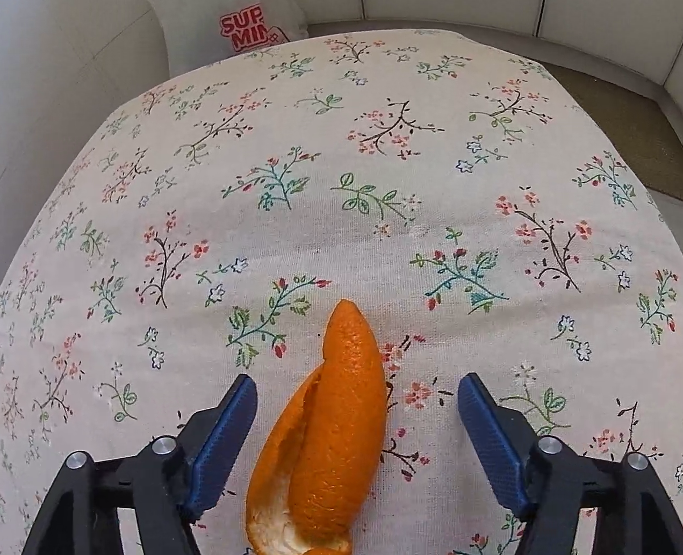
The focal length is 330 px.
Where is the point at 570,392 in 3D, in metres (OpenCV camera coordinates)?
(0.097, 0.048, 0.110)

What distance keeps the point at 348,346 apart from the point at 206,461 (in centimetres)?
6.4

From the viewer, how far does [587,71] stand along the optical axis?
1.795ft

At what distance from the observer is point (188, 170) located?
0.647 ft

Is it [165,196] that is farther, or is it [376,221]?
[165,196]

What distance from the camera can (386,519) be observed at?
0.336ft

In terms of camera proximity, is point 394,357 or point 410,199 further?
point 410,199

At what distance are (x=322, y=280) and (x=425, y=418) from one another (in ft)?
0.242

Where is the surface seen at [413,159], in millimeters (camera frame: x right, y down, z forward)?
(38, -65, 170)

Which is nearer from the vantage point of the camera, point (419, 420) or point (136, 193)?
point (419, 420)

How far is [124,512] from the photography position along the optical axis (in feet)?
0.373

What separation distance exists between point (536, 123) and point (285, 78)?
18.7cm

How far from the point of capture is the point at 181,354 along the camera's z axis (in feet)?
0.475

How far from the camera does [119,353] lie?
0.497 ft

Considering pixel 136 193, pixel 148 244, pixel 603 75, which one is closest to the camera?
pixel 148 244

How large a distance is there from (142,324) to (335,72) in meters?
0.217

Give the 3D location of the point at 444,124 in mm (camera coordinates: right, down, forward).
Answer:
(61, -93, 179)

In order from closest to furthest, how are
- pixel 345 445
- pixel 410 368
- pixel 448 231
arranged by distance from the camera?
pixel 345 445, pixel 410 368, pixel 448 231

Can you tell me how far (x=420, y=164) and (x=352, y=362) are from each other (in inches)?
4.44

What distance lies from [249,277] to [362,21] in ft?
2.510

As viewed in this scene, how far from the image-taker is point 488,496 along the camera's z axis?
0.326 ft

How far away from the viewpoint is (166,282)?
0.535ft

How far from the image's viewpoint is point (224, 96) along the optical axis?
230 mm
